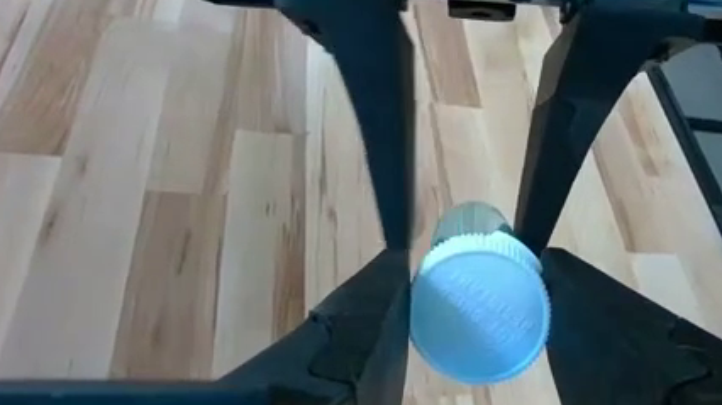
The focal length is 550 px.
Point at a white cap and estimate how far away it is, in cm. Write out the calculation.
Pixel: (482, 304)
Opposite edges: (480, 234), (480, 383)
Size in the image = 383 - 234 = 149 px
Real size ≈ 2.6 cm
Distance = focal length * real size / size in the image = 550 * 2.6 / 149 = 9.6 cm
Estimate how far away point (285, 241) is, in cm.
31.2
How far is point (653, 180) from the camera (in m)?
0.436
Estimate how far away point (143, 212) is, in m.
0.295
